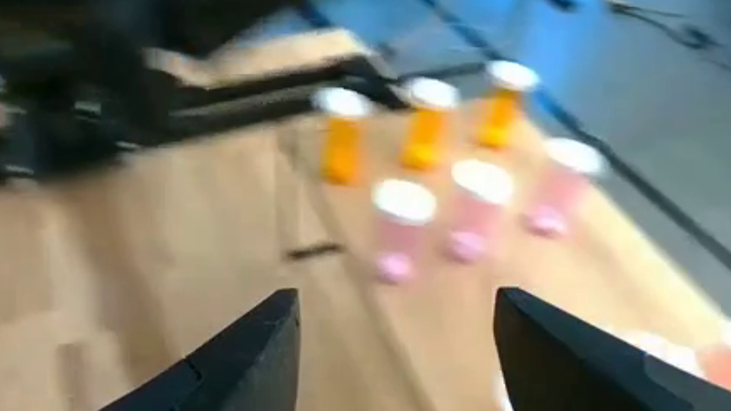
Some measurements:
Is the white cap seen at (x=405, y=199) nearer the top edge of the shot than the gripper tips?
Yes.

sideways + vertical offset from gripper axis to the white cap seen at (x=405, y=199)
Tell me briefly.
You'd move 0.016m to the right and 0.039m down.

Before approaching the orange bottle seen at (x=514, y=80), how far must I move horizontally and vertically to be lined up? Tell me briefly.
It needs 0.100m to the right and 0.010m up.

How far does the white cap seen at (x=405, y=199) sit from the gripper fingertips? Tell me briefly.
approx 0.183m

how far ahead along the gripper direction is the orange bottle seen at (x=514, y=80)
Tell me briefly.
0.292m ahead.

